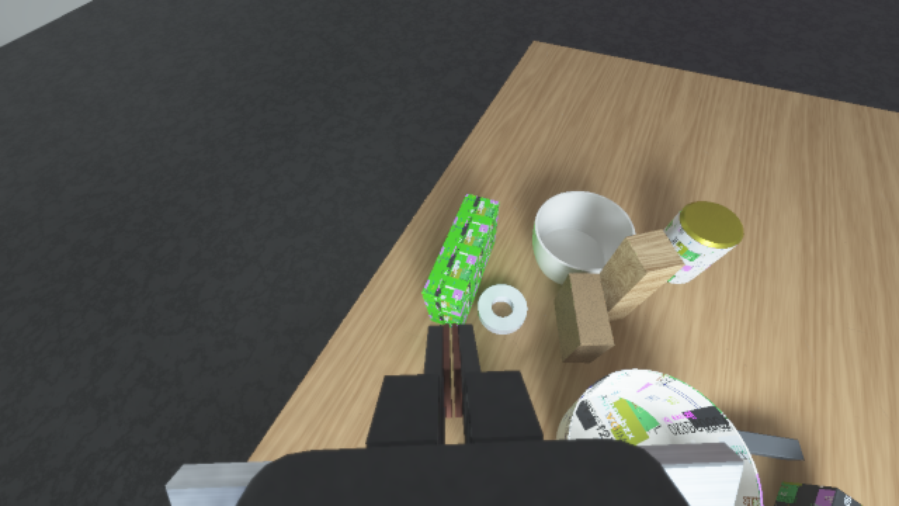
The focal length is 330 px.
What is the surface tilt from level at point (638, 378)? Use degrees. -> 84 degrees
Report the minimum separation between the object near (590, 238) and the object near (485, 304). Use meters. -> 0.050 meters
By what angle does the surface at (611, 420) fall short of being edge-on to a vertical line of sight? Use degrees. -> 90 degrees
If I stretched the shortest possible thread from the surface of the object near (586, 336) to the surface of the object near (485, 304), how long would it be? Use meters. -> 0.043 meters
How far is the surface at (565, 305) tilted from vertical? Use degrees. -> 0 degrees
